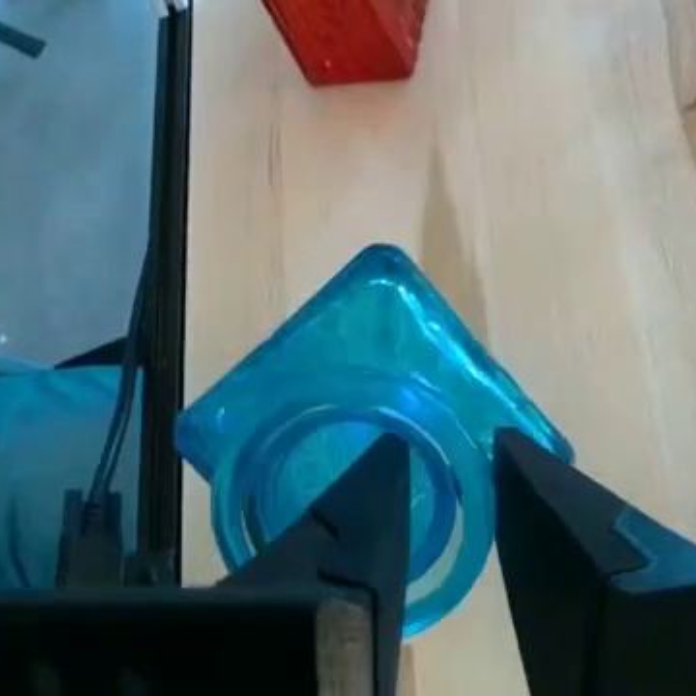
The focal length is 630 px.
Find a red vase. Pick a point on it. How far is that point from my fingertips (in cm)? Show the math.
Where the fingertips would meet: pixel (452, 455), depth ~ 10.9 cm
Red vase: pixel (350, 37), depth ~ 25.4 cm
Forward = object depth - fingertip depth = 25.4 - 10.9 = 14.5 cm
Right of the fingertips ~ -2.7 cm
Down from the fingertips ~ -14.5 cm
Straight-line distance = sqrt(forward**2 + right**2 + down**2) = sqrt(14.5**2 + (-2.7)**2 + (-14.5)**2) = 20.7 cm
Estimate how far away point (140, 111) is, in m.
1.541
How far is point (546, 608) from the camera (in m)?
0.075
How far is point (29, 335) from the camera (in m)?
1.484
